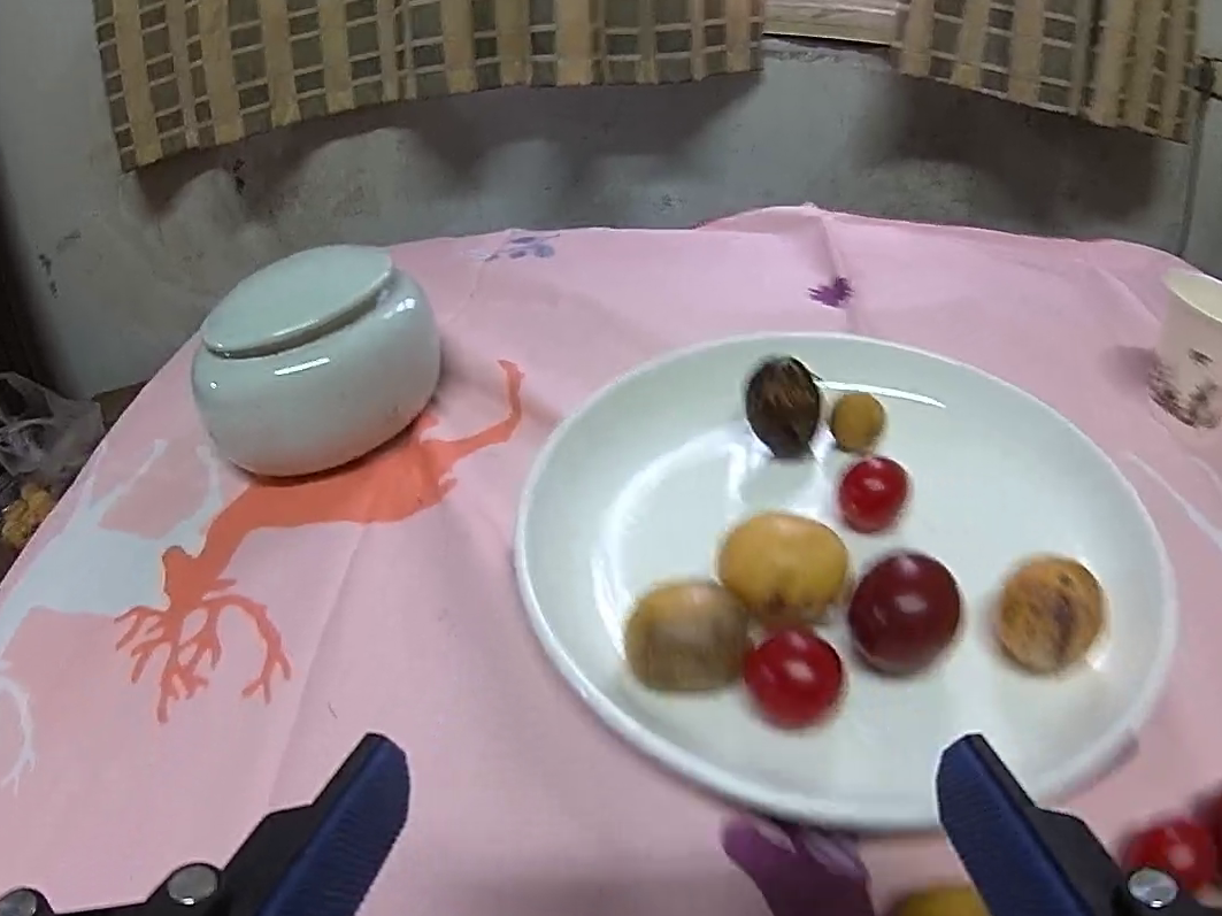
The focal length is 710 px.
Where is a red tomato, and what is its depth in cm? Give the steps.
Position in the image: (794, 672)
Endpoints: (760, 643), (827, 711)
Span in the image = √((827 − 760)² + (711 − 643)²) = 95 px
Actual span ≈ 3.0 cm
Depth = focal length × actual span / span in the image = 710 × 3.0 / 95 = 22.4 cm
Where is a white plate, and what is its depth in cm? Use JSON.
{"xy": [635, 491], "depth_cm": 30.0}
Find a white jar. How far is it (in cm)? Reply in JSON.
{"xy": [315, 361], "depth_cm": 28.9}
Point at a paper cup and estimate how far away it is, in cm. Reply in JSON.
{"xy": [1216, 330], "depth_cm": 28.4}
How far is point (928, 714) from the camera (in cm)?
22.4
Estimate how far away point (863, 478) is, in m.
0.274
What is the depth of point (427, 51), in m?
0.638
